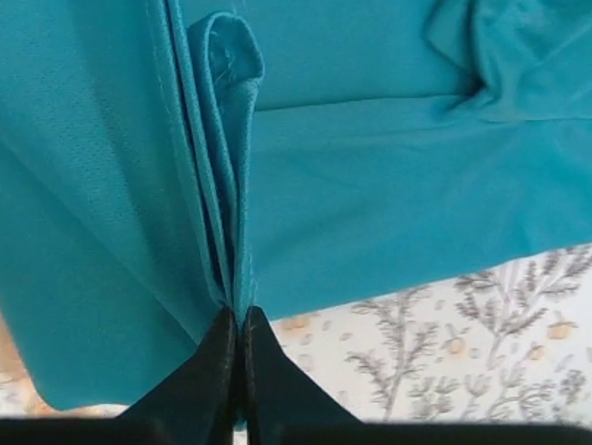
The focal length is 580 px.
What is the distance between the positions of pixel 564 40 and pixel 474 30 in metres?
0.046

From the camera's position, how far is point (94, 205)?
178 mm

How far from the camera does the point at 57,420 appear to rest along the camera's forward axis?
0.033 m

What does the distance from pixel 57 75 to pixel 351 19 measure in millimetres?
132

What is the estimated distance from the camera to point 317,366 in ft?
0.959

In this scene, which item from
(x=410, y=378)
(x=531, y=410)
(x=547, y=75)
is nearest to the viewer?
(x=547, y=75)

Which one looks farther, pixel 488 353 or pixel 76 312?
pixel 488 353

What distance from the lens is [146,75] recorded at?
0.170 meters

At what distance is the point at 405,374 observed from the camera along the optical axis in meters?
0.311

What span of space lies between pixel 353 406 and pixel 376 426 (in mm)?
285

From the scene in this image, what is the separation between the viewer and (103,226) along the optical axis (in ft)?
0.590

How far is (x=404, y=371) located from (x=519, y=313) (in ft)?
0.243

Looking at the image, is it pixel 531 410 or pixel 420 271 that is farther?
pixel 531 410

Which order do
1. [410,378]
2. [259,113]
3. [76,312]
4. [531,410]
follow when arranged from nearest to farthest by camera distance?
[76,312]
[259,113]
[410,378]
[531,410]

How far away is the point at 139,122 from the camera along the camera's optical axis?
0.175m

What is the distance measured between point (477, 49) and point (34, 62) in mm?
192

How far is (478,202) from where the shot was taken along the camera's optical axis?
0.294 metres

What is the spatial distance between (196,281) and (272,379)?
0.087 m

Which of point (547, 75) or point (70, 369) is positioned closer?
point (70, 369)

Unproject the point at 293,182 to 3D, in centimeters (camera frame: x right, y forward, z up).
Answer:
(-0.2, 26.0, 1.8)

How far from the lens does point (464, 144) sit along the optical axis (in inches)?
11.10

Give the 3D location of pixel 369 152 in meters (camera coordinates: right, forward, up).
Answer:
(0.033, 0.268, 0.031)

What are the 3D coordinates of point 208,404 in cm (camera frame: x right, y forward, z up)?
(-1.3, 8.3, -2.7)
